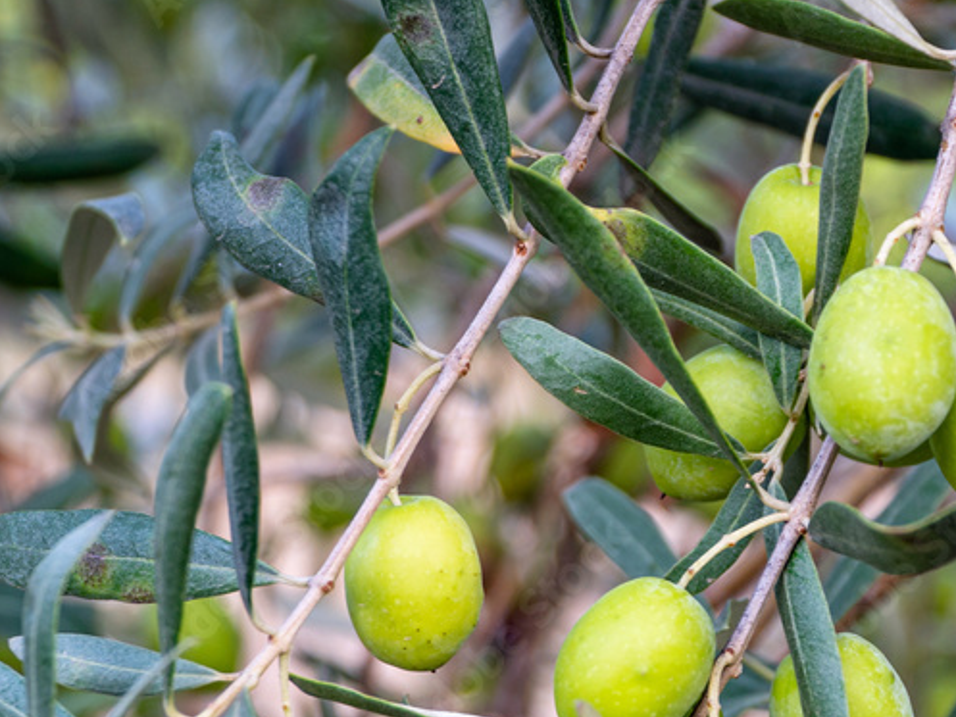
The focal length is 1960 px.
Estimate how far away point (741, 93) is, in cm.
34.4
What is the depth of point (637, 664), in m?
0.22
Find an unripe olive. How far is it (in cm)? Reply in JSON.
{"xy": [883, 364], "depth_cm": 21.3}
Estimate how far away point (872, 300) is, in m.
0.21
